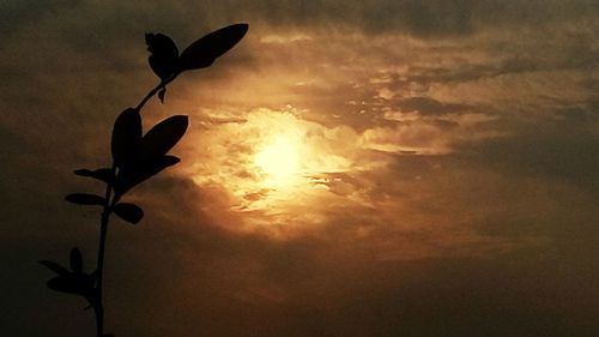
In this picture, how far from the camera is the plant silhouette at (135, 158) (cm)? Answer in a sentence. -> The z-distance from the camera to the plant silhouette at (135, 158) is 61.0 cm.
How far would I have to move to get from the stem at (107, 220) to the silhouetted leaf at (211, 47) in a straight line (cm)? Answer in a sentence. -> In the real scene, the stem at (107, 220) and the silhouetted leaf at (211, 47) are separated by 11.4 cm, point to point.
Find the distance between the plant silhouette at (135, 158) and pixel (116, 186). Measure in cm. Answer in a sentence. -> Taking depth into account, the plant silhouette at (135, 158) and pixel (116, 186) are 2.0 cm apart.
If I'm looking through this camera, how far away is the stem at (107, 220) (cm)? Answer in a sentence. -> Relative to the camera, the stem at (107, 220) sits at a depth of 59.1 cm.
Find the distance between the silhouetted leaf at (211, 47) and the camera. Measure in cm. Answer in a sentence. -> The camera is separated from the silhouetted leaf at (211, 47) by 58.2 cm.
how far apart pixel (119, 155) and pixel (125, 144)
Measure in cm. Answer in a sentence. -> Between pixel (119, 155) and pixel (125, 144), the distance is 0.7 cm.
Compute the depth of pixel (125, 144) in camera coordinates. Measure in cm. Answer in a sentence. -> Looking through the camera, pixel (125, 144) is about 60.5 cm away.
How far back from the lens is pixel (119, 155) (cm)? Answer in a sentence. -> Pixel (119, 155) is at a depth of 60.5 cm.
